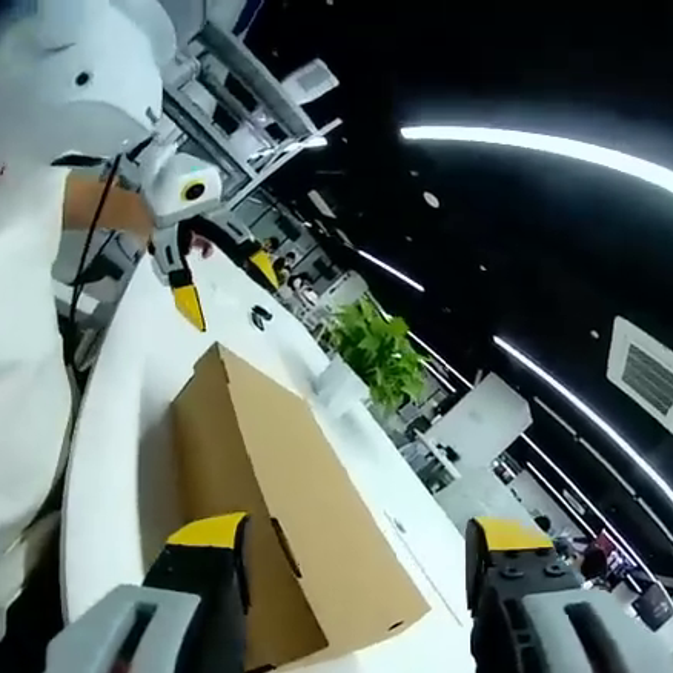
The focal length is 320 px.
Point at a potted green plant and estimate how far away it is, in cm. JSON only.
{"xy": [372, 344], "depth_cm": 87.6}
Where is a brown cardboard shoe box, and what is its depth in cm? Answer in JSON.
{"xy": [334, 592], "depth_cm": 15.3}
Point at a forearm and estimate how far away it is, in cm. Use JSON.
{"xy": [126, 214], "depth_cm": 30.4}
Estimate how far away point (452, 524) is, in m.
1.081
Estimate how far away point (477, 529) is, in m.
0.094
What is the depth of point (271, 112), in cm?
192.5
